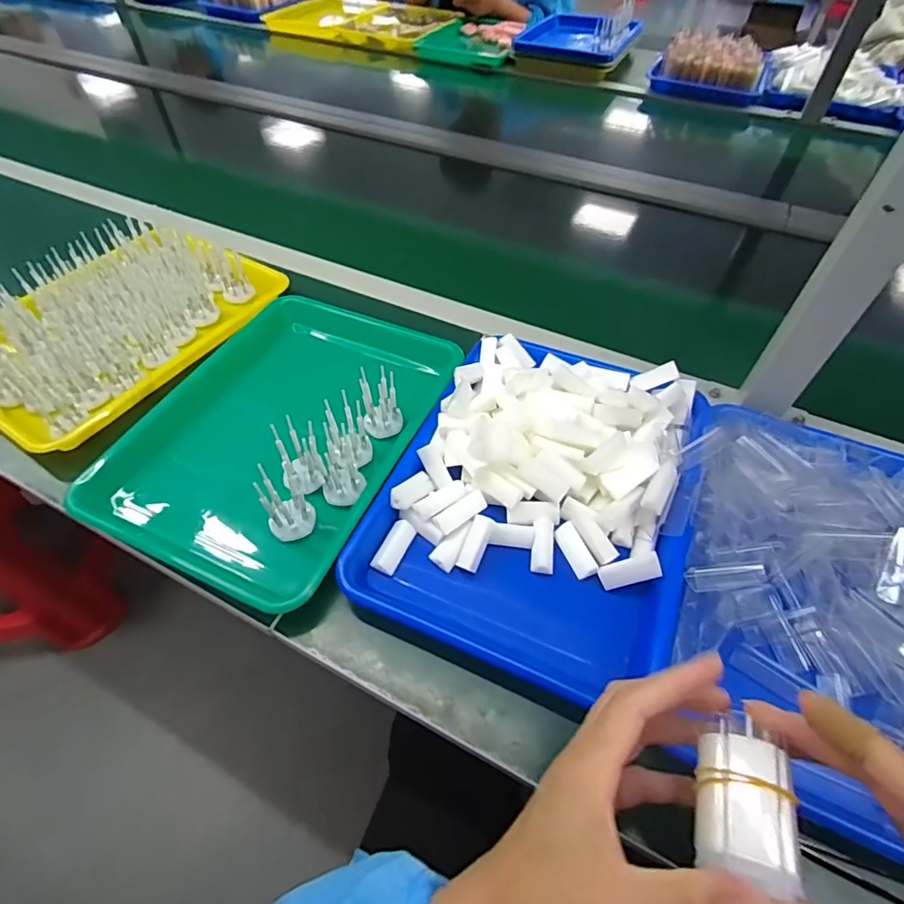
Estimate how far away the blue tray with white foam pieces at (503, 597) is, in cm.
45.7
